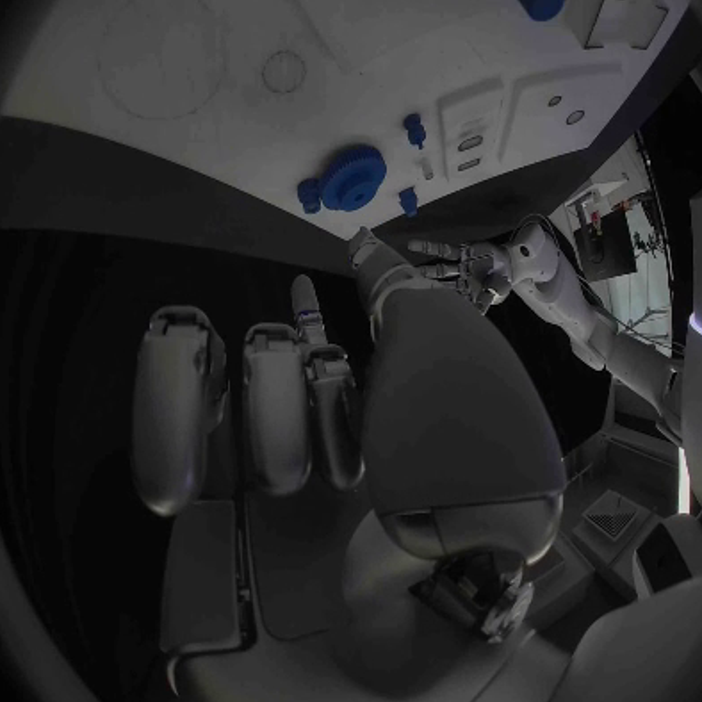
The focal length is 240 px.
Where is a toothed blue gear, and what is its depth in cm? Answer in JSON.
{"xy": [353, 179], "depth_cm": 18.9}
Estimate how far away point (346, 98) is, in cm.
12.6
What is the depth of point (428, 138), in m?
0.182
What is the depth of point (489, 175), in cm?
26.7
